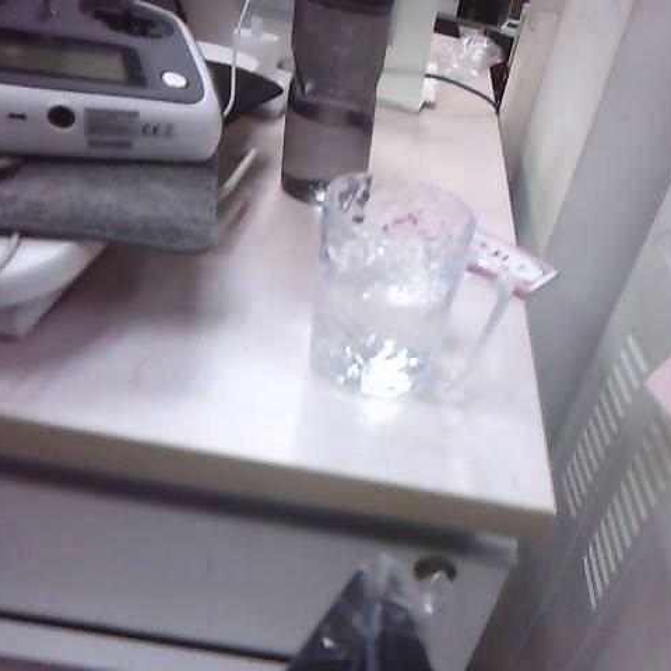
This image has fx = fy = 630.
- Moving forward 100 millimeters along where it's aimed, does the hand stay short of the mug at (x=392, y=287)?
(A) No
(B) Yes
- (B) Yes
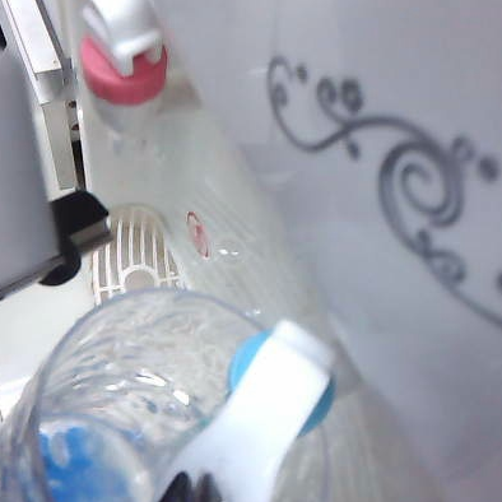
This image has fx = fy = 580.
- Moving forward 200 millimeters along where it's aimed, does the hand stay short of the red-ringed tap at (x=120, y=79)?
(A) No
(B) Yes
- (A) No
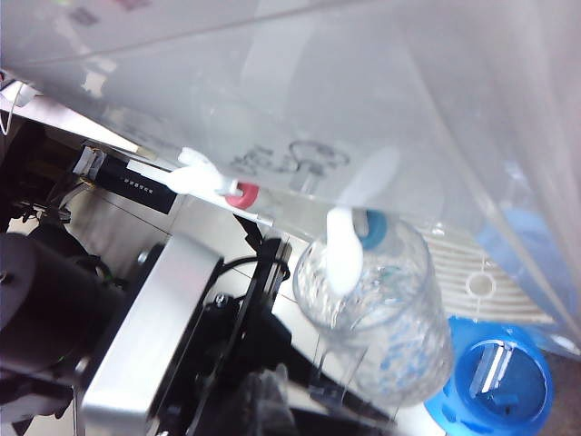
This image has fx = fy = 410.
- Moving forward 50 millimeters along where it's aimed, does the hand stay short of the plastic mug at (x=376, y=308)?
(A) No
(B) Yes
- (B) Yes
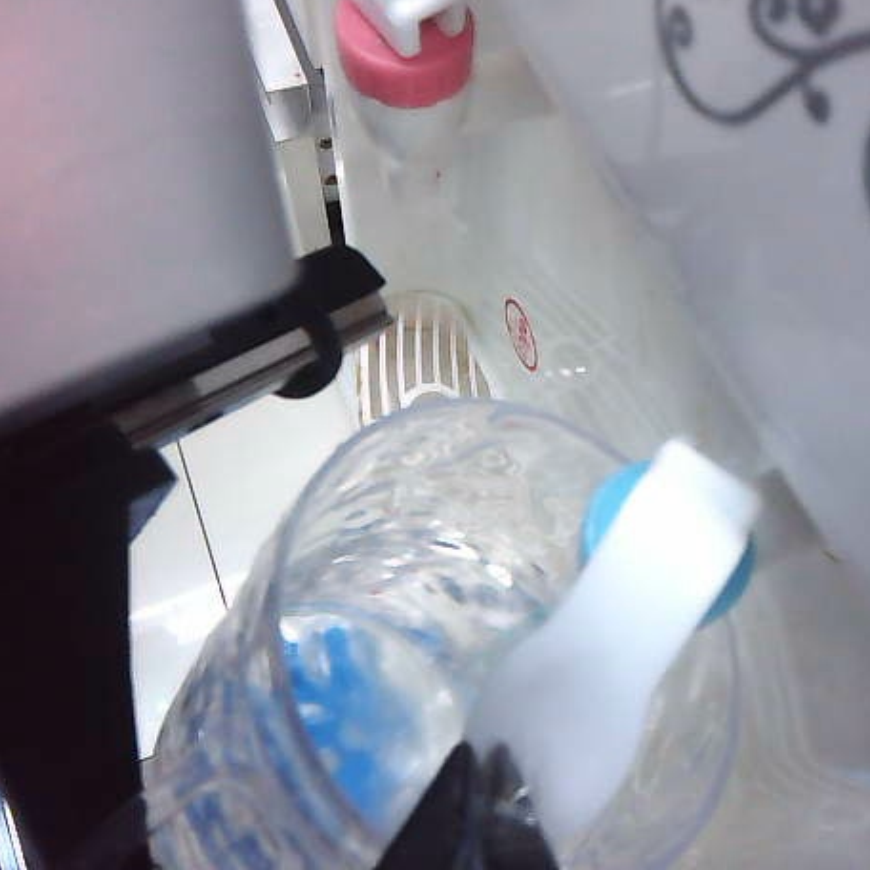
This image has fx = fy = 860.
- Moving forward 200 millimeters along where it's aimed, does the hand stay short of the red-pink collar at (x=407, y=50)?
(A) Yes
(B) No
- (B) No
